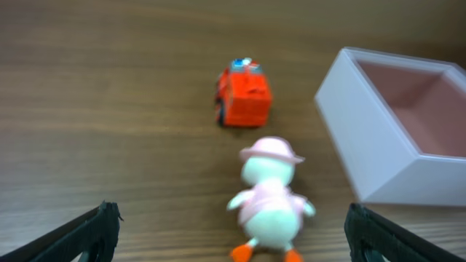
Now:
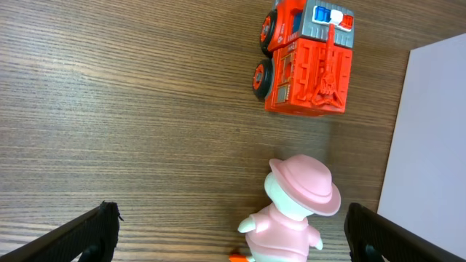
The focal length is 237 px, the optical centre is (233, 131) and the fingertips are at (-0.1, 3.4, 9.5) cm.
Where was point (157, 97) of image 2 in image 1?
[151, 136]
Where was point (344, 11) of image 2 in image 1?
[250, 61]
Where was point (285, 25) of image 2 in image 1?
[223, 79]
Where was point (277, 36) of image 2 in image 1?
[221, 87]
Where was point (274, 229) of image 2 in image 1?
[259, 192]
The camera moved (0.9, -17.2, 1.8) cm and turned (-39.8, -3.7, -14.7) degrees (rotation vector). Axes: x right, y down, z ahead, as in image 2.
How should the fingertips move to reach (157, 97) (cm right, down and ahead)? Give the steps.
Match in image 1: (151, 136)
Lens distortion: small
Without the rotation = (151, 136) rotated by (39.8, 3.7, 14.7) degrees = (173, -83)
Shift in y = -83 - 97 = -180 px
Pixels from centre = -83 - 131 = -214 px
Depth = (focal length * move down - pixels from centre * move ahead) / shift = (237 * (-17.2) - (-214) * 1.8) / (-180) = (-4076.4 - (-385.2)) / (-180) = -3691.2 / (-180) = 20.5 cm
Right of the camera = (x - centre x) * depth / focal length = (157 - 233) * 20.5 / 237 = -6.6 cm
Down from the camera = (y - centre y) * depth / focal length = (97 - 131) * 20.5 / 237 = -2.9 cm
From the fingertips = (right, down, depth) - fingertips = (-6.6, -2.9, 20.5) - (-0.1, 3.4, 9.5) = (-6.5, -6.3, 11.0) cm
Is that point where the fingertips would close? no
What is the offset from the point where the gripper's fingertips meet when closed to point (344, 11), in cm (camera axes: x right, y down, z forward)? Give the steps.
Match in image 1: (250, 61)
Lens distortion: small
Without the rotation = (250, 61) rotated by (39.8, 3.7, 14.7) degrees = (346, -206)
Shift in y = -206 - 11 = -217 px
Pixels from centre = -206 - 131 = -337 px
Depth = (focal length * move down - pixels from centre * move ahead) / shift = (237 * (-17.2) - (-337) * 1.8) / (-217) = (-4076.4 - (-606.6)) / (-217) = -3469.8 / (-217) = 16.0 cm
Right of the camera = (x - centre x) * depth / focal length = (344 - 233) * 16.0 / 237 = 7.5 cm
Down from the camera = (y - centre y) * depth / focal length = (11 - 131) * 16.0 / 237 = -8.1 cm
From the fingertips = (right, down, depth) - fingertips = (7.5, -8.1, 16.0) - (-0.1, 3.4, 9.5) = (7.6, -11.5, 6.5) cm
Is that point where the fingertips would close? no
